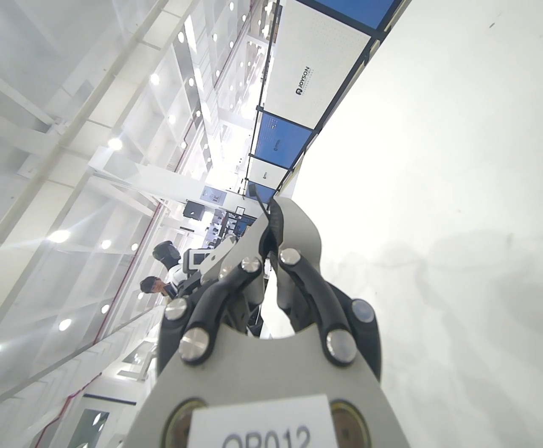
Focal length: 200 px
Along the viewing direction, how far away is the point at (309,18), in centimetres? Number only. 182.1
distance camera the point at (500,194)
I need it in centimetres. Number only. 11.3
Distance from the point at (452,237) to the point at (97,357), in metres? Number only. 8.305
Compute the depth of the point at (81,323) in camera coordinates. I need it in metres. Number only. 5.140
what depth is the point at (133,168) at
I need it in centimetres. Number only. 465.2
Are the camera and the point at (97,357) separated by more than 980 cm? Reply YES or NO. NO.
